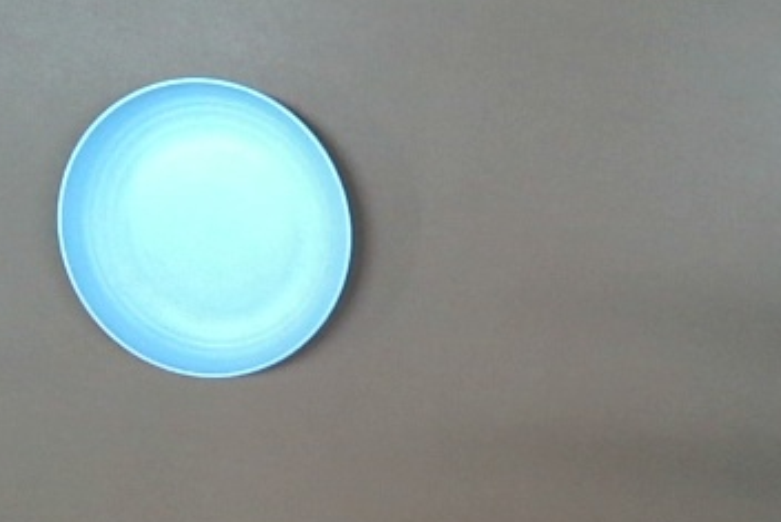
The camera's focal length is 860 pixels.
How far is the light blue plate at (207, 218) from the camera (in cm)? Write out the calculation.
True size ≈ 19.9 cm
Edges: (97, 119), (312, 335)
Apparent size = sqrt((312 - 97)^2 + (335 - 119)^2) = 305 px
Depth = focal length * true size / apparent size = 860 * 19.9 / 305 = 56.1 cm
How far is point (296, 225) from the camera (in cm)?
59.0
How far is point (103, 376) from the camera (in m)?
0.63
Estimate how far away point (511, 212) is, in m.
0.59
